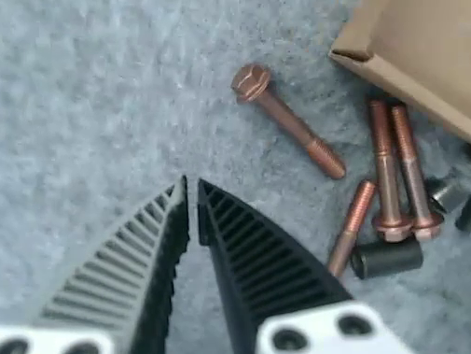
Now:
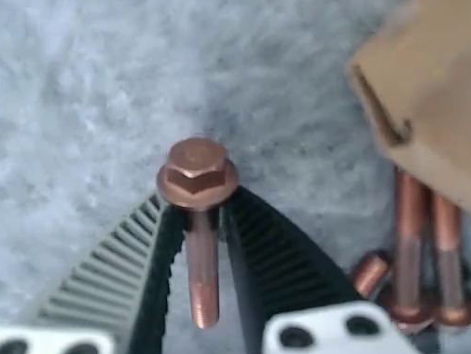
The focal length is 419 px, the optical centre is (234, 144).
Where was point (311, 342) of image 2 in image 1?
on the gripper
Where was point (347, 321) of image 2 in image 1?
on the gripper
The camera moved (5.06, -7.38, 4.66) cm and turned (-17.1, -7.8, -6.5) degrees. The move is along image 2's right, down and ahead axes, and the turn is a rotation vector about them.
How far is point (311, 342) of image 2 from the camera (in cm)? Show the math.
In image 1: it moves with the camera, so can't triangulate
Estimated depth ≈ 7.3 cm
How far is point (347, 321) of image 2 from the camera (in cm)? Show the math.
In image 1: it moves with the camera, so can't triangulate
Estimated depth ≈ 7.6 cm
